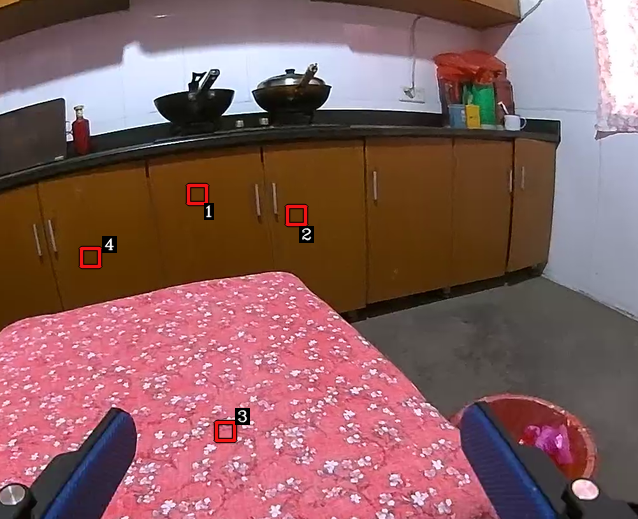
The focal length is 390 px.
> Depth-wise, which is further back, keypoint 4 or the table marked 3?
keypoint 4
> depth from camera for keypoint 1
approx. 47.8 inches
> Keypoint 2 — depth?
approx. 53.4 inches
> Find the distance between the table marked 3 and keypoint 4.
approx. 41.6 inches
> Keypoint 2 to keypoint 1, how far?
approx. 13.7 inches
